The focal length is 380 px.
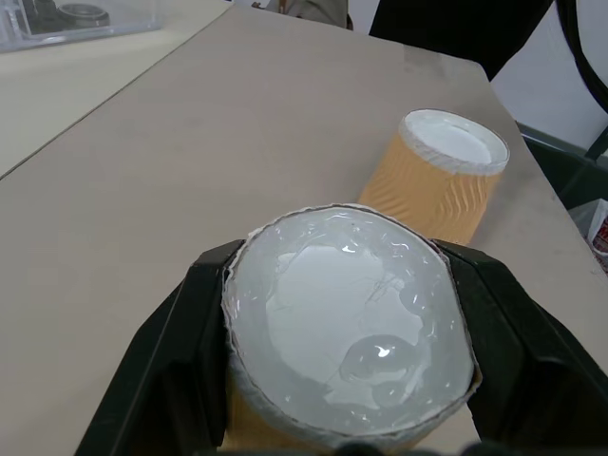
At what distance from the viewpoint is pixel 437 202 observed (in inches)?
7.18

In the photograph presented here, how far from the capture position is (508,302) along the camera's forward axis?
65mm

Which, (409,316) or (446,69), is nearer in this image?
(409,316)

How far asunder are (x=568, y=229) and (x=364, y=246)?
0.304 m

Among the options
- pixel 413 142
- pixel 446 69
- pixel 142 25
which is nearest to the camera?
pixel 413 142

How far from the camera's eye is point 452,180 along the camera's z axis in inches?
6.86

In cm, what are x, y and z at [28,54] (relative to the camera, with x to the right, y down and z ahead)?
(-26.3, -16.7, 35.5)

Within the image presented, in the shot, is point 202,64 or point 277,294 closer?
point 277,294

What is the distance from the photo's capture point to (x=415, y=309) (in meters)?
0.070

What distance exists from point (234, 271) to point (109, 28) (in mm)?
473

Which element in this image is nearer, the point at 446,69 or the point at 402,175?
the point at 402,175

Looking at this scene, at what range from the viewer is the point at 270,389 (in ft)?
0.198

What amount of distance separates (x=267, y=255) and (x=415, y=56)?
0.623 m

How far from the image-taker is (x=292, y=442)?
0.059 m

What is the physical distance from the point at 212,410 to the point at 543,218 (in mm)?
328

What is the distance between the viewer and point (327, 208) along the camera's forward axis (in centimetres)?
8.5

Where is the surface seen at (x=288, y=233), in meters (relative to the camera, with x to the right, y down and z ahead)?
(-0.003, 0.001, 0.079)

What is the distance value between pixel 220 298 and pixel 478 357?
0.047 meters

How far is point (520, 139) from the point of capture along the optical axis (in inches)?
16.53

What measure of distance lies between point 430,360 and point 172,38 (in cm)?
49.6

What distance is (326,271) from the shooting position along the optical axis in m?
0.075

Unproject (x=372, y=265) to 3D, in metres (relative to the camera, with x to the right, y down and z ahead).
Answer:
(0.014, 0.007, 0.077)

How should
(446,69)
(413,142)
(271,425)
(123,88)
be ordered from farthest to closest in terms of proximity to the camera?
(446,69) > (123,88) > (413,142) > (271,425)
